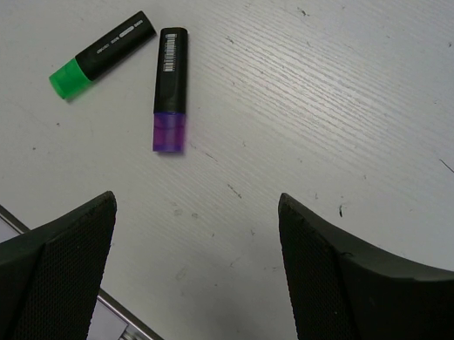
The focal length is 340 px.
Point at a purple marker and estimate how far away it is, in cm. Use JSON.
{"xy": [170, 100], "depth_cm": 28.1}
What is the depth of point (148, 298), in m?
0.30
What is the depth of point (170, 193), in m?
0.30
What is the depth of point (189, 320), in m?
0.29
